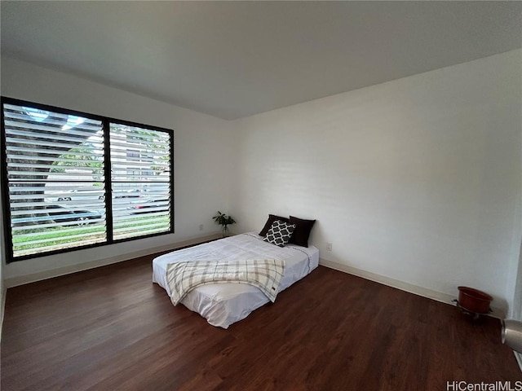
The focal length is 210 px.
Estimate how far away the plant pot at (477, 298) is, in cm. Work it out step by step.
Edges: (457, 296), (491, 303)
True span ≈ 34.0 cm
Span in the image = √((491 - 457)² + (303 - 296)²) = 35 px
Depth = focal length · true span / span in the image = 210 · 34.0 / 35 = 204.0 cm
